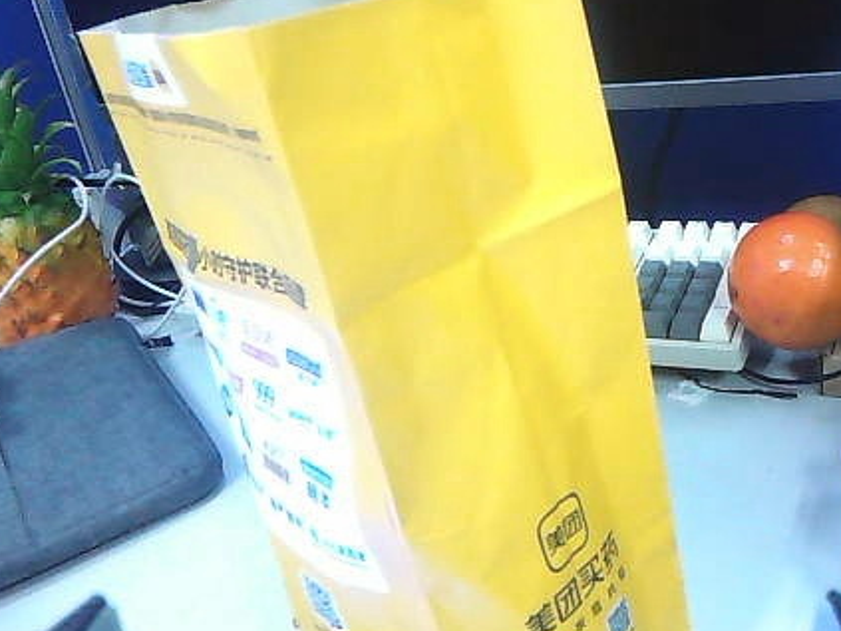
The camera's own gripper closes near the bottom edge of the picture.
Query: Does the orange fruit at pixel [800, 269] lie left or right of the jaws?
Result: right
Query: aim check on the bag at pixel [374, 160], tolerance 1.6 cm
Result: nope
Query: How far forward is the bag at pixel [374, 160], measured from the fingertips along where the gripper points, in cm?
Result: 13
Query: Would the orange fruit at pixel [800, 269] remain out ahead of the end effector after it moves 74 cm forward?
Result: nope
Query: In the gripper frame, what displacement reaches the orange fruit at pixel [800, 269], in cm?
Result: 14 to the right, 19 down and 36 forward
